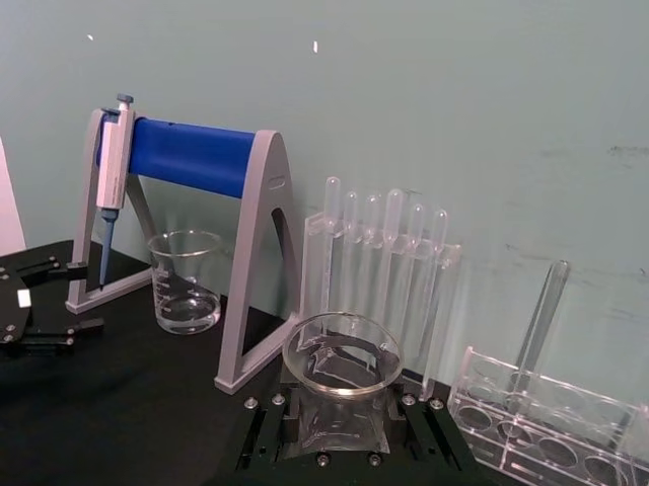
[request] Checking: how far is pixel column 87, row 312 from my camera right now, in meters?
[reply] Close to 0.548 m.
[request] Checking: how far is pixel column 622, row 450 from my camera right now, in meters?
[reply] Close to 0.369 m.
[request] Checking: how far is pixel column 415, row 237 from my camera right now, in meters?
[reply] Close to 0.386 m.
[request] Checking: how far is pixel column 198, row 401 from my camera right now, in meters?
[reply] Close to 0.412 m.
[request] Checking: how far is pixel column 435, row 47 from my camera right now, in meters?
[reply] Close to 0.367 m.
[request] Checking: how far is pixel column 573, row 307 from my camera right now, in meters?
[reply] Close to 0.371 m.
